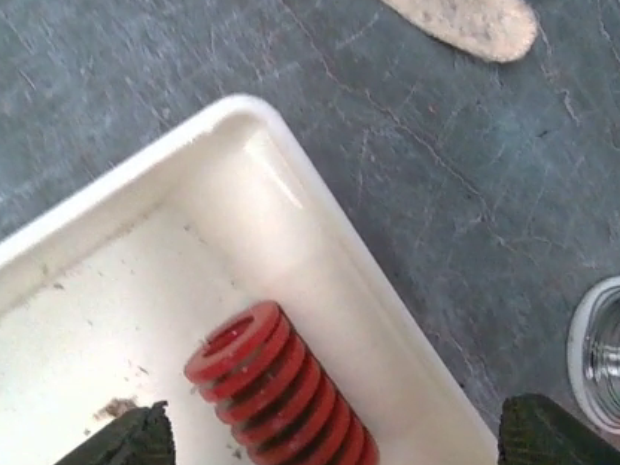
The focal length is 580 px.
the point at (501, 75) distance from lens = 220 millimeters
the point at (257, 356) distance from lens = 139 millimeters
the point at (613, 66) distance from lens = 246 millimeters
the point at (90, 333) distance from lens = 152 millimeters
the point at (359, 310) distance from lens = 119 millimeters
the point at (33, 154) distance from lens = 152 millimeters
